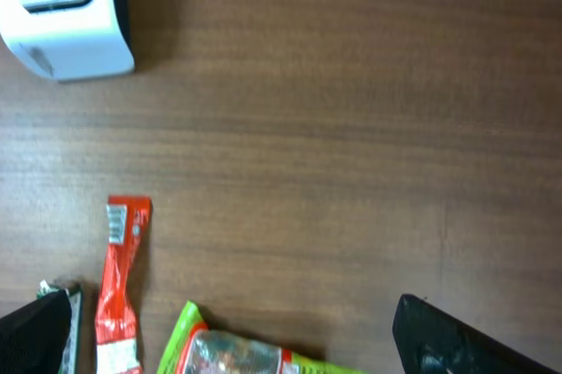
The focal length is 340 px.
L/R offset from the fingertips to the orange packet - left by 9.3 centimeters
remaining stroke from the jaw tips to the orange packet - 12.5 centimeters
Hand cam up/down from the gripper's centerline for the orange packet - down
